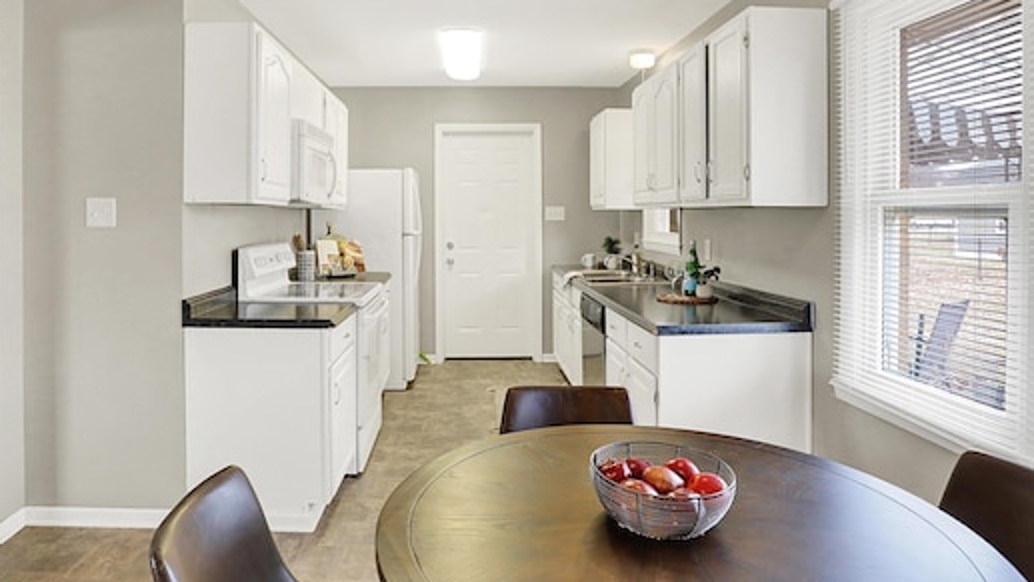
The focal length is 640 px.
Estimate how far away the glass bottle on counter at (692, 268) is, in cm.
348.6
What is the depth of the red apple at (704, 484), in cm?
106.7
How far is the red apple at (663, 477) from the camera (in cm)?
108.3
